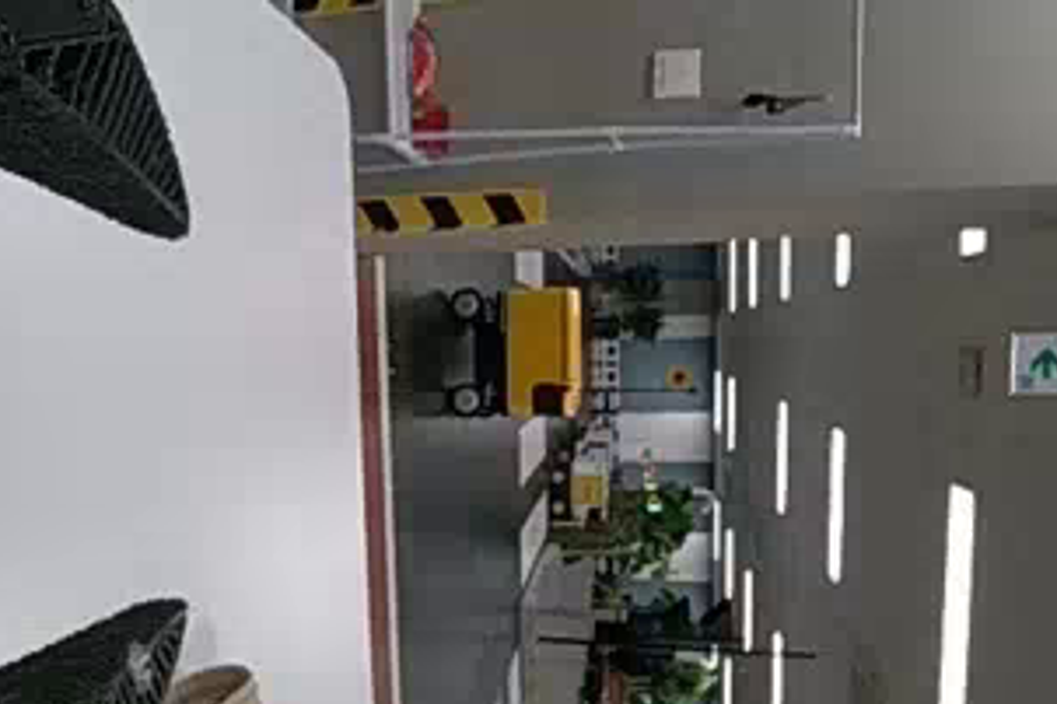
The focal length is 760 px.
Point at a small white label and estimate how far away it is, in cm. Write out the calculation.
Location: (1048, 359)
Edge pixels: (1048, 334), (1048, 394)
Size in the image = 394 − 334 = 60 px
True size ≈ 22.1 cm
Distance from the camera = focal length × true size / size in the image = 760 × 22.1 / 60 = 279.9 cm
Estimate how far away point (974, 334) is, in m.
3.805
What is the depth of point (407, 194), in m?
2.238
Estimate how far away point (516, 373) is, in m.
4.359
